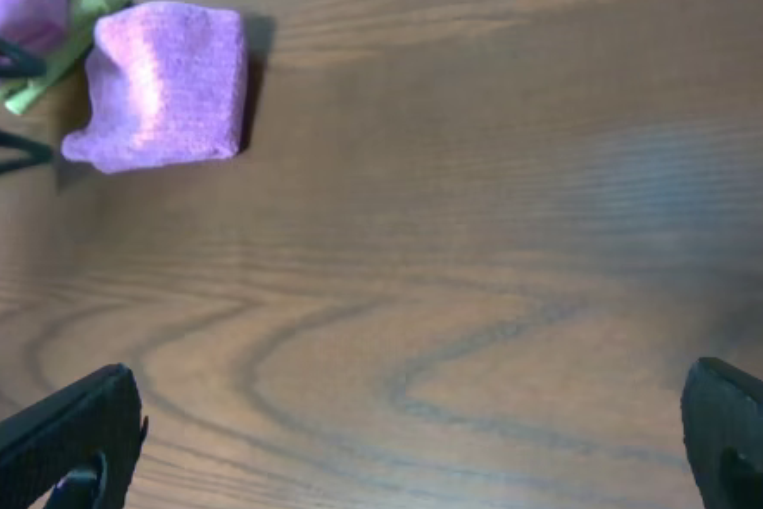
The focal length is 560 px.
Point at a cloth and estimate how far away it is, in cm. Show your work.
Pixel: (166, 62)
Opposite edges: (149, 165), (164, 2)
Size in pixels = sqrt((164 - 149)^2 + (165 - 2)^2) = 164 px
Physical size: about 12.1 cm
Distance from the camera = focal length * physical size / size in pixels = 560 * 12.1 / 164 = 41.3 cm
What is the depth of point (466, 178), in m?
0.318
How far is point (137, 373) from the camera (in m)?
0.360
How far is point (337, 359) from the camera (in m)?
0.303
